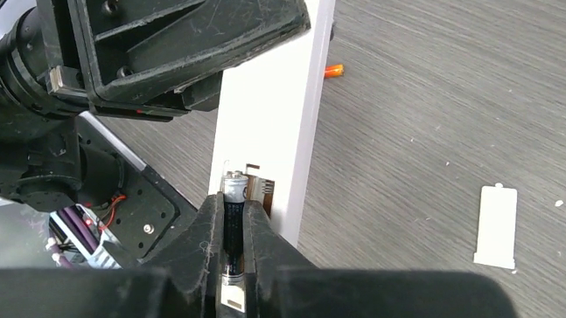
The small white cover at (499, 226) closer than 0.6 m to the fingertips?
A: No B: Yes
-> B
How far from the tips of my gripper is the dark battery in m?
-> 0.014 m
